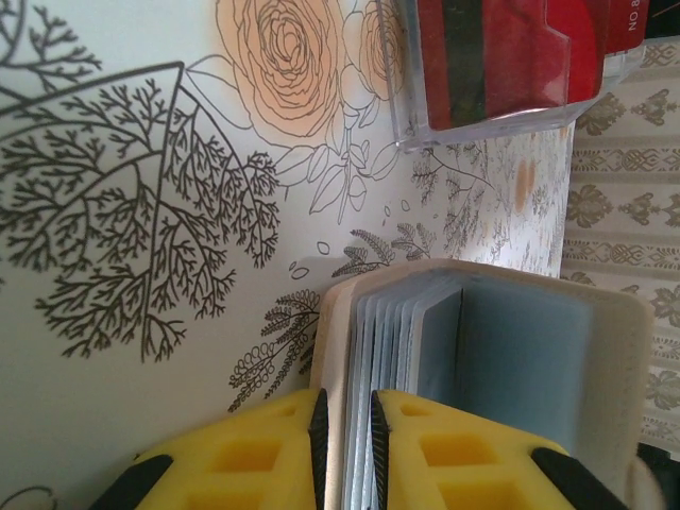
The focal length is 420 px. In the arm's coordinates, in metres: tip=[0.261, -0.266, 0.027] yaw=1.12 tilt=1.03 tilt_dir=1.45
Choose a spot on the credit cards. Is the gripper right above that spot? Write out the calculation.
Credit cards: at (489, 53)
Going straight down, the gripper lands at: (298, 390)
Offset right in the picture ≈ 0.054 m
Offset up in the picture ≈ 0.085 m
Picture right, in the arm's axes = (cos(yaw), sin(yaw)) = (cos(1.12), sin(1.12)) = (0.436, 0.900)
Picture up, in the arm's axes = (-sin(yaw), cos(yaw)) = (-0.900, 0.436)
Move = offset right × picture right + offset up × picture up = 0.054 × (0.436, 0.900) + 0.085 × (-0.900, 0.436) = (-0.053, 0.086) m
New position = tip + move = (0.261, -0.266) + (-0.053, 0.086) = (0.208, -0.180) m
Distance to move = √((-0.053)² + 0.086²) = 0.101 m
Lined up (within 0.02 m)? 0.101 ≥ 0.02, so no
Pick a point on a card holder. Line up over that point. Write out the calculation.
Card holder: at (531, 361)
Going straight down, the gripper lands at: (298, 390)
Offset right in the picture ≈ 0.053 m
Offset up in the picture ≈ -0.003 m
Picture right, in the arm's axes = (cos(yaw), sin(yaw)) = (cos(1.12), sin(1.12)) = (0.436, 0.900)
Picture up, in the arm's axes = (-sin(yaw), cos(yaw)) = (-0.900, 0.436)
Move = offset right × picture right + offset up × picture up = 0.053 × (0.436, 0.900) + (-0.003) × (-0.900, 0.436) = (0.026, 0.046) m
New position = tip + move = (0.261, -0.266) + (0.026, 0.046) = (0.287, -0.220) m
Distance to move = √(0.026² + 0.046²) = 0.053 m
Lined up before the move (within 0.02 m)? 0.053 ≥ 0.02, so no
